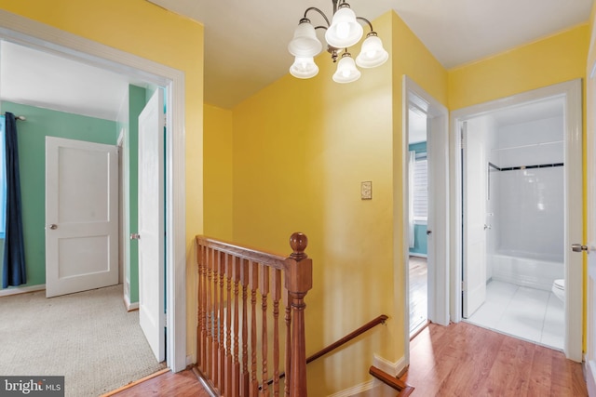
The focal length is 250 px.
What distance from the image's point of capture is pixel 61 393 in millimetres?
1530

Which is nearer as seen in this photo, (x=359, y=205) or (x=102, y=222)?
(x=359, y=205)

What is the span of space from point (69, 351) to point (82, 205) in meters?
2.09

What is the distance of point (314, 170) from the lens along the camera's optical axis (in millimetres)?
2287

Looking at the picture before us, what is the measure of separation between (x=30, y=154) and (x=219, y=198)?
255cm

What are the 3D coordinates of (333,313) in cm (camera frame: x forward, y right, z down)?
(210, 30, 97)

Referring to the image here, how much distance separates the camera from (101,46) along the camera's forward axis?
4.72 feet

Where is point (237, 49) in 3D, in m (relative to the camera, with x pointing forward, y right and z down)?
(2.20, -0.53, -1.32)

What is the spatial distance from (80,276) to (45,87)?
231 centimetres

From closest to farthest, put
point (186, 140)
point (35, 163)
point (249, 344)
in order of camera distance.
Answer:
point (186, 140)
point (249, 344)
point (35, 163)

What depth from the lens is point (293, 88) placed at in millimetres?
2504

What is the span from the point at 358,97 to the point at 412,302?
2525 millimetres

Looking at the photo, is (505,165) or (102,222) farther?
(505,165)

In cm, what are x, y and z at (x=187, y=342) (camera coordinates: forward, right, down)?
(174, -77, 101)

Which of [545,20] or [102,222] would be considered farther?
[102,222]

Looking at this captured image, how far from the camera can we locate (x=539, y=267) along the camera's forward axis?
342 cm

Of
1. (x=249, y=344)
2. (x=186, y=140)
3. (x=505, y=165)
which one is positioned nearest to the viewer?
(x=186, y=140)

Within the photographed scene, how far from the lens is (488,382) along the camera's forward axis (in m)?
1.62

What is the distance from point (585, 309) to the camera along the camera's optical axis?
5.75ft

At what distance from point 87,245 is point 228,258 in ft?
10.2

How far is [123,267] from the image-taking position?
3.39 metres

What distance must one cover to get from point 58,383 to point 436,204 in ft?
10.5

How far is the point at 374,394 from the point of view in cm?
176
